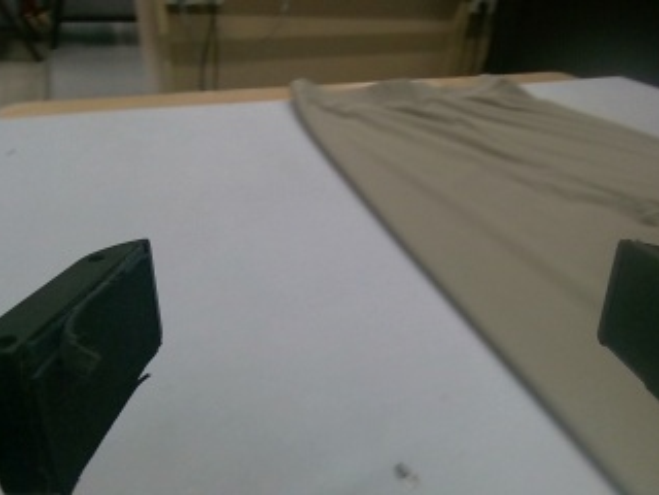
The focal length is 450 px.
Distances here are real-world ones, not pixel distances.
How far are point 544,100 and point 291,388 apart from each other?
19.08 inches

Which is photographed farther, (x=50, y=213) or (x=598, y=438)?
(x=50, y=213)

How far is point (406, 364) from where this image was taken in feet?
0.591

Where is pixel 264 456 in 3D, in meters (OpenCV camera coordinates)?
(-0.021, 0.067, 0.142)

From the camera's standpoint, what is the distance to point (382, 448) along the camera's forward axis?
0.149 meters

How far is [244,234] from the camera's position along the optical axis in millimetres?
238

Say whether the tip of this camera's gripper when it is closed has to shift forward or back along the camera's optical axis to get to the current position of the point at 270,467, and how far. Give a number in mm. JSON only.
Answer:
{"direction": "forward", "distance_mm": 28}

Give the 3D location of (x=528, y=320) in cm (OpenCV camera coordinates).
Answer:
(9.2, 3.4, 20.7)

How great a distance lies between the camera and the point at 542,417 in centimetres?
16.6

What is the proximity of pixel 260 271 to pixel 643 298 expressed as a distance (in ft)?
0.532

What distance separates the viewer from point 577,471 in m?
0.150

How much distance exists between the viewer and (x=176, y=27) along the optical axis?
4.550ft

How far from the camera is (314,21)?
1.599m

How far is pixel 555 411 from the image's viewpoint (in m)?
0.168

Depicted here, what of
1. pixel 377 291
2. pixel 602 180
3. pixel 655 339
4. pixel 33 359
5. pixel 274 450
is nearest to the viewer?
pixel 33 359

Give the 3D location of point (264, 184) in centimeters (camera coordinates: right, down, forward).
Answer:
(-4.1, -4.0, 28.5)

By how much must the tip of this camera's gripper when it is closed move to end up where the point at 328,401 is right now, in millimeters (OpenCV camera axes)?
(-11, 53, 50)

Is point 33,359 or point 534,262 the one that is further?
point 534,262

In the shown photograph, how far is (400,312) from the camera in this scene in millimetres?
203

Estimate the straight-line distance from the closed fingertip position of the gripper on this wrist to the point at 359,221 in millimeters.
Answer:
151

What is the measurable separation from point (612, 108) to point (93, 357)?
24.13 inches

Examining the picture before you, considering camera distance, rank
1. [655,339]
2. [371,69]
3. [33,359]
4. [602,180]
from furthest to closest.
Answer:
[371,69] → [602,180] → [655,339] → [33,359]

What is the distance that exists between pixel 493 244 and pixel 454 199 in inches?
1.98

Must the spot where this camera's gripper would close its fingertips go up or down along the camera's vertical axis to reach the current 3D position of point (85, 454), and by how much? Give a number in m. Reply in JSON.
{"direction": "down", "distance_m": 0.029}

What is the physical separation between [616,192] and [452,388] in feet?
0.806

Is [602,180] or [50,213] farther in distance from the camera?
[602,180]

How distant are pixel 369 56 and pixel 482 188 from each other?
5.449 ft
